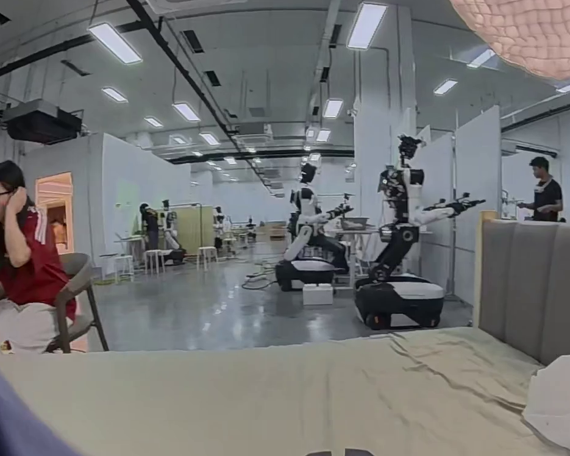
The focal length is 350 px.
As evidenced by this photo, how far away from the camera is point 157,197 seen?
756.3 centimetres

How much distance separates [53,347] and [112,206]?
232.29 inches

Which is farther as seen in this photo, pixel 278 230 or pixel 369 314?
pixel 278 230

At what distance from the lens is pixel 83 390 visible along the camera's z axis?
2.270 ft

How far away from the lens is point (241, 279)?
5.122 metres

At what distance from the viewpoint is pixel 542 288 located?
651 millimetres

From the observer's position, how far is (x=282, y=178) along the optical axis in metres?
7.481

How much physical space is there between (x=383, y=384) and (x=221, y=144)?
7749 mm

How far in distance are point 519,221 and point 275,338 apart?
205.6 cm

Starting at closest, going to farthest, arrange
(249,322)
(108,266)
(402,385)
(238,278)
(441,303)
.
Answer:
(402,385) → (441,303) → (249,322) → (238,278) → (108,266)

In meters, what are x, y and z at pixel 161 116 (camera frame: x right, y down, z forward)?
(-2.886, -2.640, 7.662)

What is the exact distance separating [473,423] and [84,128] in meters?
8.187

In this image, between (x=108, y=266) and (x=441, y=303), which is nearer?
(x=441, y=303)

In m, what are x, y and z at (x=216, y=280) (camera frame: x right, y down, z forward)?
(-1.039, 0.763, 5.158)

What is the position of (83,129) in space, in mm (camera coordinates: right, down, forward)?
(-4329, -2269, 6650)

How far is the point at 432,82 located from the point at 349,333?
628.9 centimetres

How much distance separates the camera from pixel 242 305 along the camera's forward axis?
141.45 inches

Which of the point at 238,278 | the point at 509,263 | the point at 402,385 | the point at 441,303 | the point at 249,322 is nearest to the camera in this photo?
the point at 402,385

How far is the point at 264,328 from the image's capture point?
2795 millimetres

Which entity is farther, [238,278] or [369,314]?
[238,278]

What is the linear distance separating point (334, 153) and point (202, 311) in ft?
15.484

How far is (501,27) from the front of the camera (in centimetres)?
97.9

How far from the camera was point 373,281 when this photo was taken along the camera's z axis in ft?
8.570
